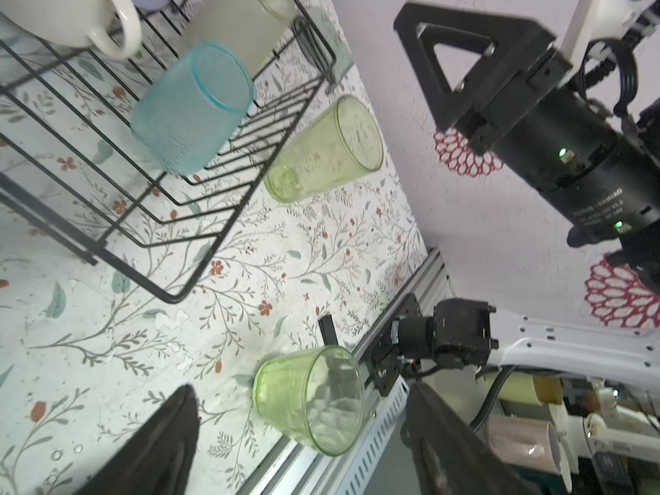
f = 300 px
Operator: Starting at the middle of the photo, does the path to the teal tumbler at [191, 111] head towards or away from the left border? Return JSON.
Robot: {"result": "towards"}
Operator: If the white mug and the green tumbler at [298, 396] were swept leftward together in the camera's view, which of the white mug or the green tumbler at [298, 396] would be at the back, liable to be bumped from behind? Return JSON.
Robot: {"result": "the green tumbler"}
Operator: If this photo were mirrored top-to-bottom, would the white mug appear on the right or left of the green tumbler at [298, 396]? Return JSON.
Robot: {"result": "left"}
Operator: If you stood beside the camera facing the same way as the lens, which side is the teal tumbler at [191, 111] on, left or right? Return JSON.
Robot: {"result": "left"}
